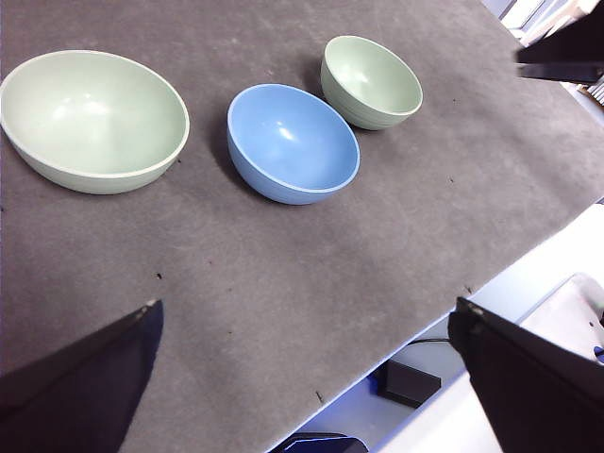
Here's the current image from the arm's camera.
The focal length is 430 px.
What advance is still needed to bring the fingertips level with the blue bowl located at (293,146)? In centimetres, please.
approx. 36.0 cm

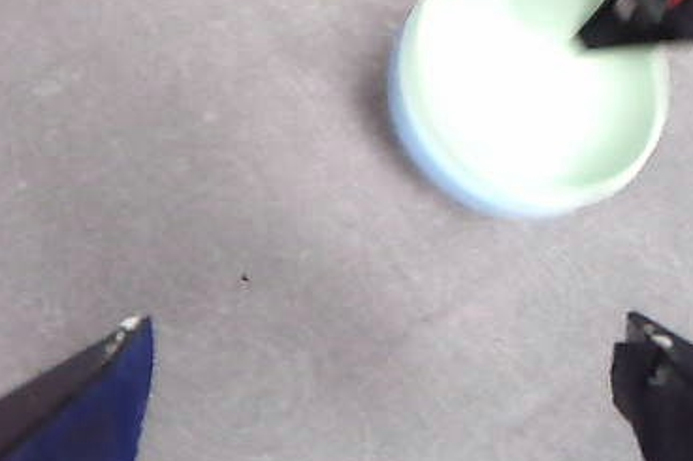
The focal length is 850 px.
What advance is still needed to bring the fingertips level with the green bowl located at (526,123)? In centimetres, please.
approx. 33.8 cm

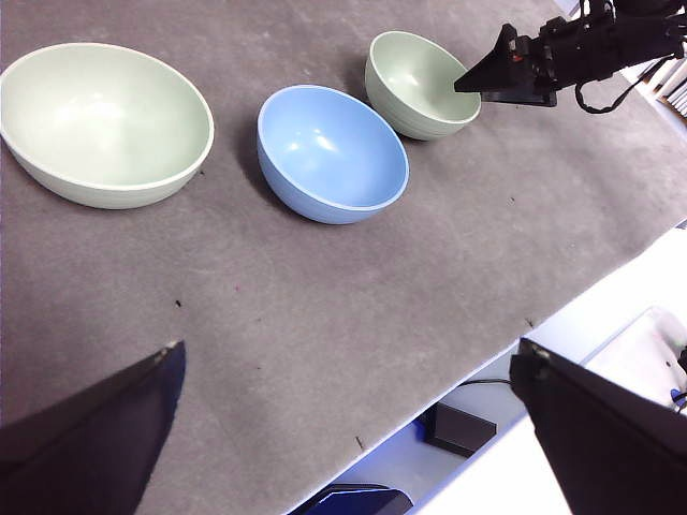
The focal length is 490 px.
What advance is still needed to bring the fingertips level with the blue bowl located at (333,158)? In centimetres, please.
approx. 35.9 cm

